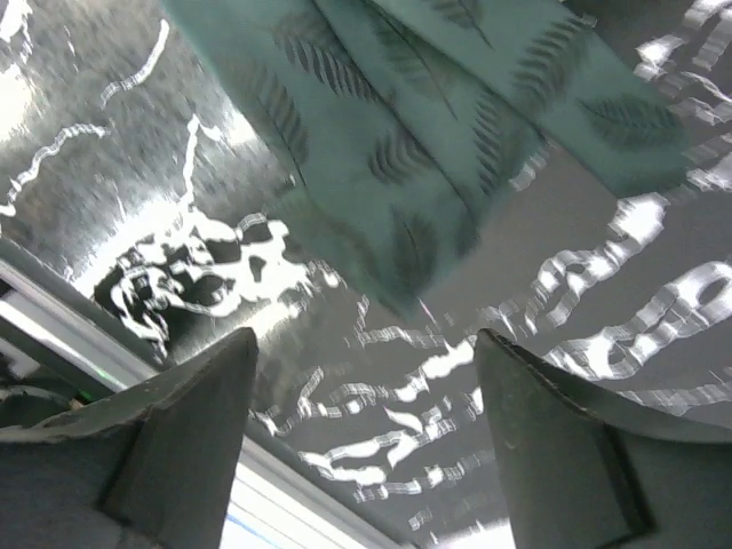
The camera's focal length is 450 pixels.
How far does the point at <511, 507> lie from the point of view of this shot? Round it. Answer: around 11 centimeters
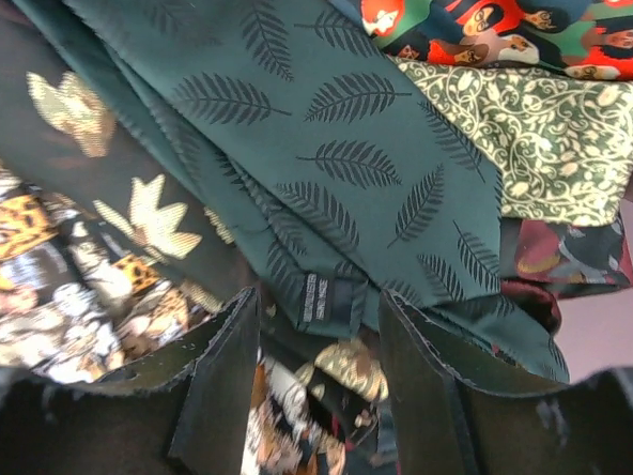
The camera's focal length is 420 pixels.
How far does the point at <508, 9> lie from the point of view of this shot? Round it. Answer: around 16 centimeters
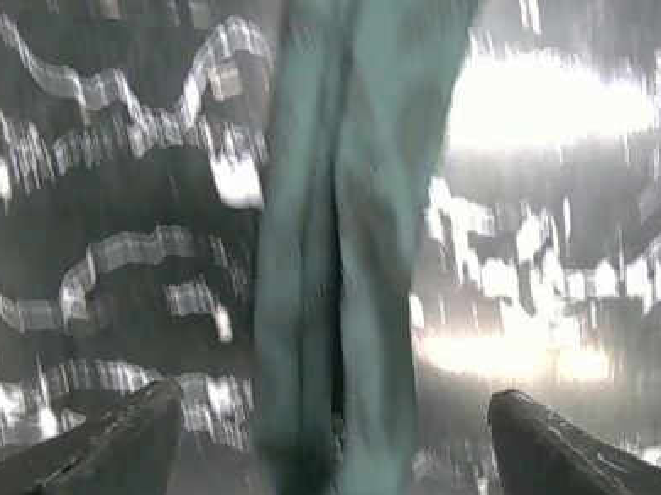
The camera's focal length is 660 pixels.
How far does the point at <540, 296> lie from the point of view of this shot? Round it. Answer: around 26 centimeters
